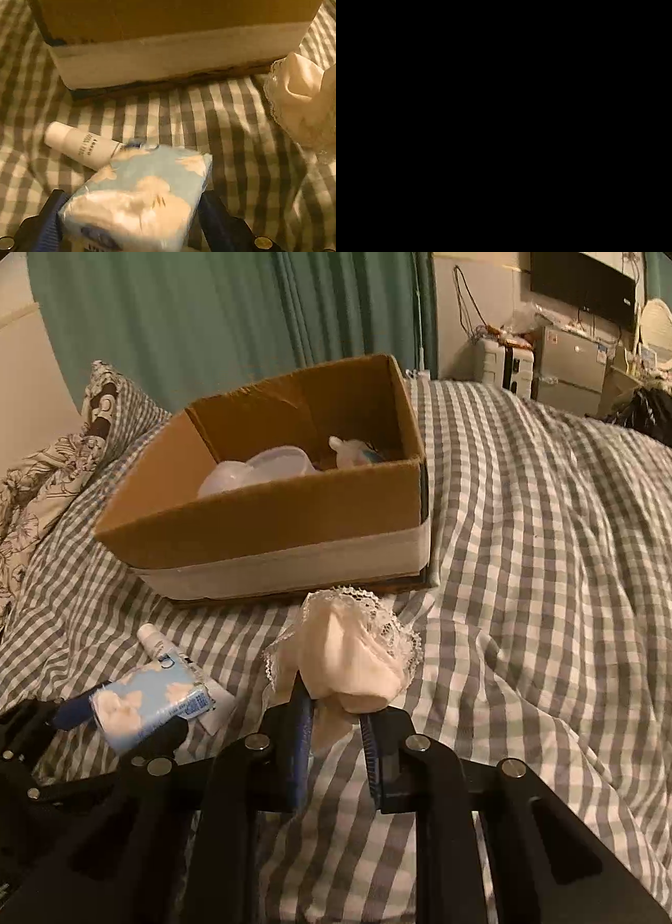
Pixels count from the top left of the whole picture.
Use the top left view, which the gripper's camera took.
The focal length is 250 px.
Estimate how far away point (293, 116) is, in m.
0.123
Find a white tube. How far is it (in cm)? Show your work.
Pixel: (82, 145)
Endpoints: (77, 161), (86, 131)
Apparent span = sqrt((86 - 77)**2 + (161 - 131)**2) = 31 px
Real span ~ 2.2 cm
Distance = focal length * real span / apparent span = 250 * 2.2 / 31 = 17.7 cm
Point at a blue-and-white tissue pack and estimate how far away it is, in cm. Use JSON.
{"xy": [143, 202], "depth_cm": 9.6}
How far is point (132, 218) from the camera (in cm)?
8.9
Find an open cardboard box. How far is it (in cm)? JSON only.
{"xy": [175, 16], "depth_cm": 13.6}
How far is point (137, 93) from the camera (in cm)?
20.4
